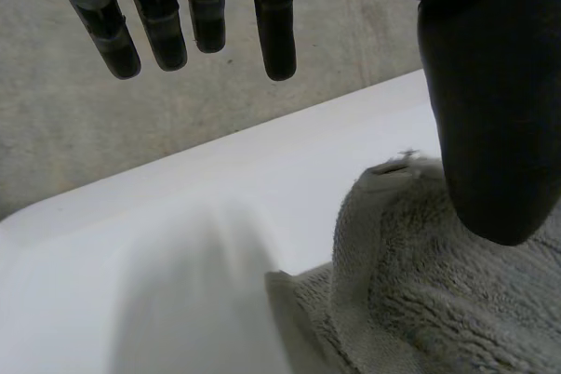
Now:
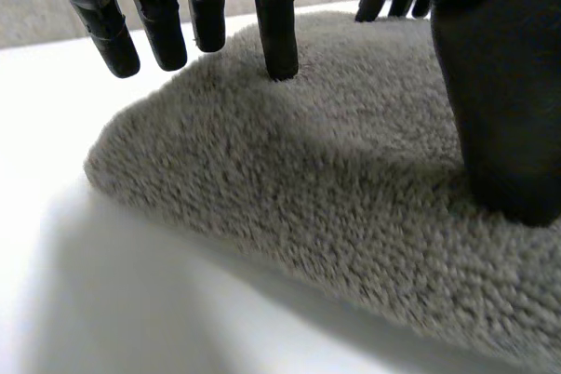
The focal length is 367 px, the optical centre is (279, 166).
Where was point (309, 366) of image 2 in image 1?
out of view
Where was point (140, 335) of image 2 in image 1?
out of view
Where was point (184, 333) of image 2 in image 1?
out of view
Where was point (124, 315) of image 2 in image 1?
out of view
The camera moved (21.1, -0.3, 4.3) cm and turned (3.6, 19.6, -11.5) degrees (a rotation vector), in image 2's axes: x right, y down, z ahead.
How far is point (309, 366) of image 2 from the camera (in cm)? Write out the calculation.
In image 1: out of view, so can't triangulate
Estimated depth ≈ 15.2 cm
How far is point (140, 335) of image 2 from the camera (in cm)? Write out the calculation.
In image 1: out of view, so can't triangulate
Estimated depth ≈ 16.3 cm
